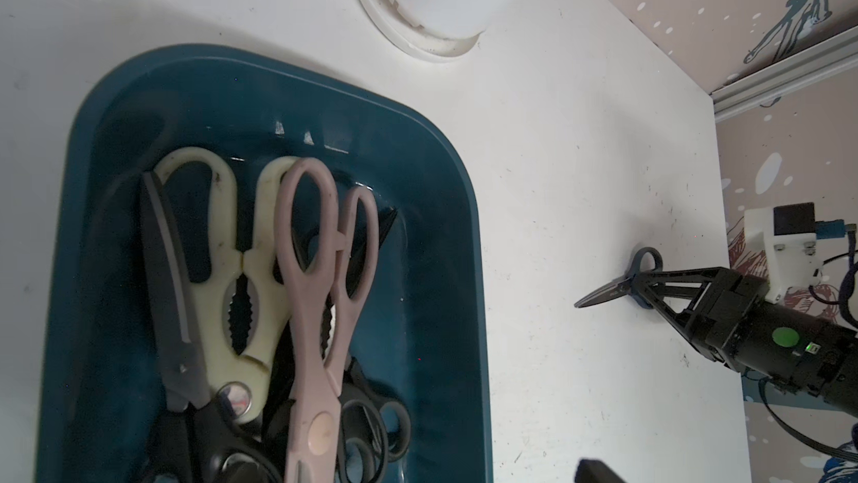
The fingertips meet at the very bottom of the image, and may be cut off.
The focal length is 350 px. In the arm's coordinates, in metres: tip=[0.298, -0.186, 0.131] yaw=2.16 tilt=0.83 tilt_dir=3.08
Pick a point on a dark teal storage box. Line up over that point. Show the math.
Dark teal storage box: pixel (220, 99)
Where the gripper would land: (328, 420)
Gap right in the image ≈ -0.053 m
Gap up in the image ≈ 0.130 m
Image right, in the arm's axes = (cos(yaw), sin(yaw)) = (cos(2.16), sin(2.16)) = (-0.556, 0.831)
Image up, in the arm's axes = (-sin(yaw), cos(yaw)) = (-0.831, -0.556)
Move = gap right × image right + gap up × image up = -0.053 × (-0.556, 0.831) + 0.130 × (-0.831, -0.556) = (-0.079, -0.116) m
Target = tip + move = (0.298, -0.186) + (-0.079, -0.116) = (0.219, -0.302) m
Length of the move = √((-0.079)² + (-0.116)²) = 0.140 m
Lined up before the move (within 0.02 m)? 0.140 ≥ 0.02, so no
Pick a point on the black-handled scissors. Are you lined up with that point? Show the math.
Black-handled scissors: pixel (196, 442)
Where the gripper would land: (328, 420)
Gap right in the image ≈ -0.050 m
Gap up in the image ≈ -0.006 m
Image right, in the arm's axes = (cos(yaw), sin(yaw)) = (cos(2.16), sin(2.16)) = (-0.556, 0.831)
Image up, in the arm's axes = (-sin(yaw), cos(yaw)) = (-0.831, -0.556)
Move = gap right × image right + gap up × image up = -0.050 × (-0.556, 0.831) + (-0.006) × (-0.831, -0.556) = (0.033, -0.038) m
Target = tip + move = (0.298, -0.186) + (0.033, -0.038) = (0.331, -0.224) m
Length of the move = √(0.033² + (-0.038)²) = 0.050 m
Lined up (within 0.02 m)? 0.050 ≥ 0.02, so no
